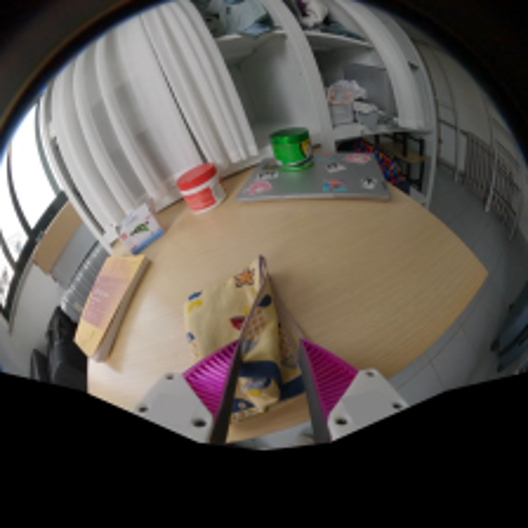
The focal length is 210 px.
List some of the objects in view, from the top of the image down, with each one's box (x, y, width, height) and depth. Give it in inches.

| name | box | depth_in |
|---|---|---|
| gray storage basket | [330, 104, 24, 21] | 20.3 |
| gray storage basket | [356, 111, 24, 19] | 19.7 |
| white shelf | [332, 123, 97, 18] | 21.3 |
| green container | [271, 127, 43, 45] | 15.3 |
| silver laptop | [236, 153, 155, 50] | 15.0 |
| red and white container | [177, 163, 49, 51] | 15.9 |
| small white box | [118, 203, 47, 52] | 15.9 |
| yellow book | [75, 255, 73, 106] | 13.6 |

